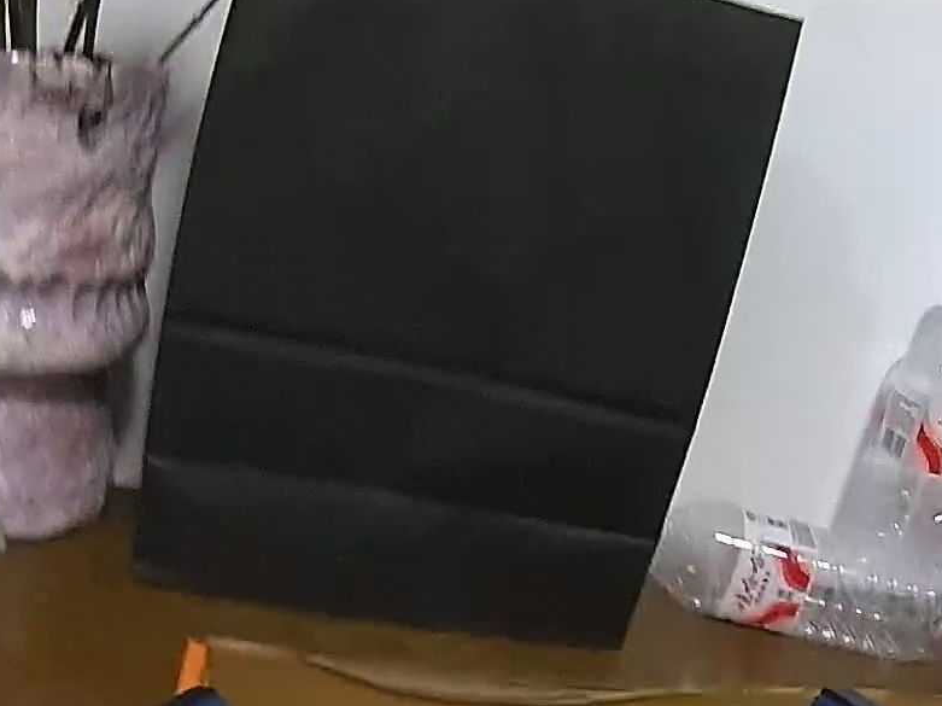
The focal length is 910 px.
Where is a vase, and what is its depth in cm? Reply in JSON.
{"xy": [29, 245], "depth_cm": 35.3}
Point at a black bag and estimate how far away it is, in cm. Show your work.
Location: (471, 202)
Edge pixels: (180, 228), (714, 352)
Size in pixels = sqrt((714 - 180)^2 + (352 - 228)^2) = 548 px
True size ≈ 25.4 cm
Distance from the camera = focal length * true size / size in pixels = 910 * 25.4 / 548 = 42.2 cm
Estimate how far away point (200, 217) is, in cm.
36.9
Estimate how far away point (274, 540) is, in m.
0.43
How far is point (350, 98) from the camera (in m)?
0.37
